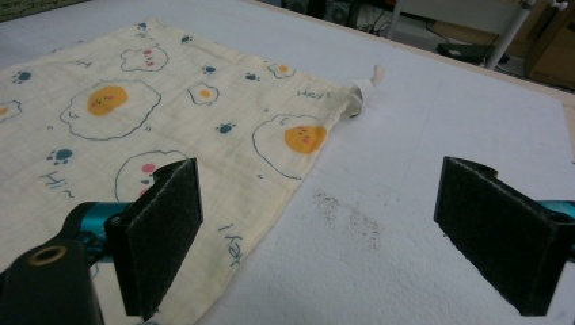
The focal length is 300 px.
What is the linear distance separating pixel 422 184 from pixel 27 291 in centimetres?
21.8

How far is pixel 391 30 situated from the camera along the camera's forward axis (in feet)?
5.667

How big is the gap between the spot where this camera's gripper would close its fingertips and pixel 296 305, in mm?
75

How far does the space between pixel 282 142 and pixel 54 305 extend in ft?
0.637

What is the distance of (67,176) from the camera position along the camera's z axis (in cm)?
19.2

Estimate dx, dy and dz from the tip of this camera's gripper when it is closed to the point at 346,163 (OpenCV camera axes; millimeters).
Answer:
(36, -6, 111)

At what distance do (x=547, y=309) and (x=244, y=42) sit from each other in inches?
14.21

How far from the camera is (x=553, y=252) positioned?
0.200 ft

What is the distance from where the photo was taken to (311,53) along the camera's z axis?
0.352 meters

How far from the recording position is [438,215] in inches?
3.90

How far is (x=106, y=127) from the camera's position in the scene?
229 mm

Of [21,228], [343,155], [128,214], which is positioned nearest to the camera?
[128,214]

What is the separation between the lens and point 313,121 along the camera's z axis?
10.14 inches

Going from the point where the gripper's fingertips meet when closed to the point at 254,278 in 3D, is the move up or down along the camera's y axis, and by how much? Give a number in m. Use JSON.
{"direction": "down", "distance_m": 0.055}

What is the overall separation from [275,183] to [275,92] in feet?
0.379

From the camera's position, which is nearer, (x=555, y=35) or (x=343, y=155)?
(x=343, y=155)

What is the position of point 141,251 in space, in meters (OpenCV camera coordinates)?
(-0.033, 0.020, 0.066)

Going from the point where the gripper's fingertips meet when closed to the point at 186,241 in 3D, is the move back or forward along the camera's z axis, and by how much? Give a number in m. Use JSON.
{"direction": "back", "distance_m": 0.022}

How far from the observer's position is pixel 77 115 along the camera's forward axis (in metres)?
0.236

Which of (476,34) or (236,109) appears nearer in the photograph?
(236,109)

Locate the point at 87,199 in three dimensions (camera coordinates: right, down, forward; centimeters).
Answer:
(-12.3, 2.3, 18.1)

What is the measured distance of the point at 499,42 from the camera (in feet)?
5.079

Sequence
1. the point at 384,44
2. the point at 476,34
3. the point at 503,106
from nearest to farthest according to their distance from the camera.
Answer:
the point at 503,106 < the point at 384,44 < the point at 476,34

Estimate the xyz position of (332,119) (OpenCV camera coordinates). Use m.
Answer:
(0.040, -0.037, 0.258)

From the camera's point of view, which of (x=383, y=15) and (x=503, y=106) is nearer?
(x=503, y=106)

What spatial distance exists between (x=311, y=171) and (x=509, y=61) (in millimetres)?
2364

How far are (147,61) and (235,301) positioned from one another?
0.266 meters
